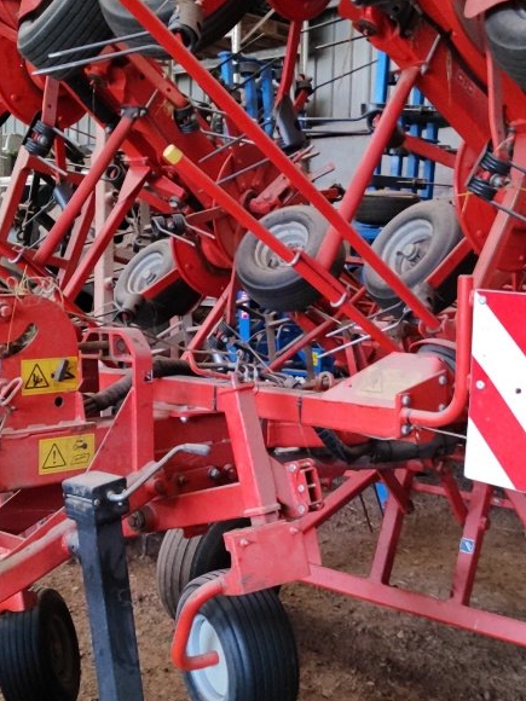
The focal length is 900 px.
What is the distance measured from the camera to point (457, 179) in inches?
123

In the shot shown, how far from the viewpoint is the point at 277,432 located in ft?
7.89

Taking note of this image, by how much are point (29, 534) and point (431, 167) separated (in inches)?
206

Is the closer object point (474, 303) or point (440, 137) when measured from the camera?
point (474, 303)

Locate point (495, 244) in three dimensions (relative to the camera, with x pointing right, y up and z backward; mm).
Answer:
(713, 326, -2725)

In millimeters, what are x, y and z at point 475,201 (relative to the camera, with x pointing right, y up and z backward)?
(722, 507, -3007)

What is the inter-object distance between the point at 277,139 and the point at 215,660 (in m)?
2.69

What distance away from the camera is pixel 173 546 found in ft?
11.1

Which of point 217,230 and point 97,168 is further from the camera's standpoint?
point 217,230

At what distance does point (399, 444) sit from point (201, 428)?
0.57 m

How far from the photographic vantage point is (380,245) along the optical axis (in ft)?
12.6

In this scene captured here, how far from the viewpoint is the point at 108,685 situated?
5.94 ft

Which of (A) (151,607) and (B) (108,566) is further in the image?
(A) (151,607)

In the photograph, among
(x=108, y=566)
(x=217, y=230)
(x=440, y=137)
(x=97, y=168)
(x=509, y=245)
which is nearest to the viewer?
(x=108, y=566)

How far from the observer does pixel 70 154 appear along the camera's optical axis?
5.40m

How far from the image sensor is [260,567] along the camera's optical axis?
204 cm

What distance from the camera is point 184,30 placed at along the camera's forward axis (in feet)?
9.15

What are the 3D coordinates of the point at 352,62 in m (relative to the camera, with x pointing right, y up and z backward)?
(0.85, 2.71, -8.37)

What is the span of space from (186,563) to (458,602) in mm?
1057

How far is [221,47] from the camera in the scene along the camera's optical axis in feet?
25.3

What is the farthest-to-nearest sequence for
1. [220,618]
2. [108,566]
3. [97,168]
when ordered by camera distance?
1. [97,168]
2. [220,618]
3. [108,566]

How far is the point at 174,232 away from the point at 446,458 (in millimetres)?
2030

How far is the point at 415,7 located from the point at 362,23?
0.55ft
